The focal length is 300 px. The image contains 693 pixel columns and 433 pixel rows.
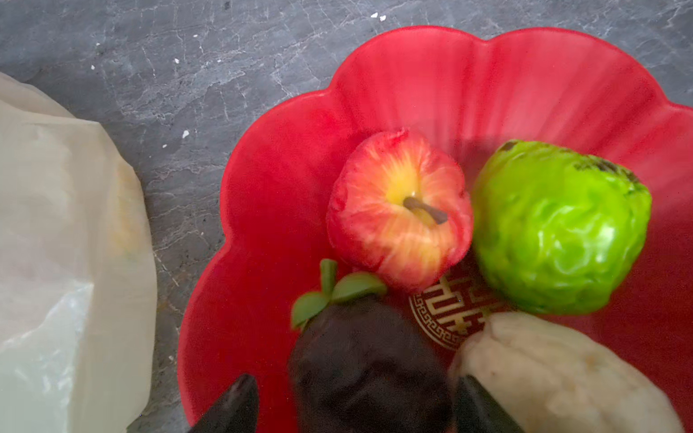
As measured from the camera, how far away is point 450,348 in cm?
15.3

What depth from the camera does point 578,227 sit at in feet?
0.355

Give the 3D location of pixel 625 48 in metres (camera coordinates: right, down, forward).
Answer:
(0.199, -0.112, 0.206)

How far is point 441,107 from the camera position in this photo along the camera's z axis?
6.96 inches

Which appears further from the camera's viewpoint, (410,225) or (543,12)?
(543,12)

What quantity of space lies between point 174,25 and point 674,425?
1.197 ft

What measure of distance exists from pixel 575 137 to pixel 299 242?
0.164 meters

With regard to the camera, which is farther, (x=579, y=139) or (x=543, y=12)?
(x=543, y=12)

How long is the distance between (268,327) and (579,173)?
0.462 ft

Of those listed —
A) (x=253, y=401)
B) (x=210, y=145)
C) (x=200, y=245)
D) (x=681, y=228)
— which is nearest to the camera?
(x=253, y=401)

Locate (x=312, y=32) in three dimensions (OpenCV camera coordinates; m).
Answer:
(-0.027, -0.139, 0.243)

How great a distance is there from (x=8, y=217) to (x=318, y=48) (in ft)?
0.663

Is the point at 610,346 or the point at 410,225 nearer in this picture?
the point at 410,225

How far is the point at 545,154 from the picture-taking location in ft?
0.396

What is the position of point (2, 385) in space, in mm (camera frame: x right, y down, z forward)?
(-105, 48, 96)

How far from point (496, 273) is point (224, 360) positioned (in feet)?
0.396

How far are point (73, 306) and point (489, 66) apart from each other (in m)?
0.211

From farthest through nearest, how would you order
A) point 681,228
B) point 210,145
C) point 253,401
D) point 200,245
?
point 210,145
point 200,245
point 681,228
point 253,401

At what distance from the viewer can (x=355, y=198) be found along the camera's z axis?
0.121m

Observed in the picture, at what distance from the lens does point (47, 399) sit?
3.89 inches

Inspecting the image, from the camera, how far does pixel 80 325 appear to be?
0.350 feet

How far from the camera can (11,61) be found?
0.889 ft

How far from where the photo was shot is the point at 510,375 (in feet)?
0.313
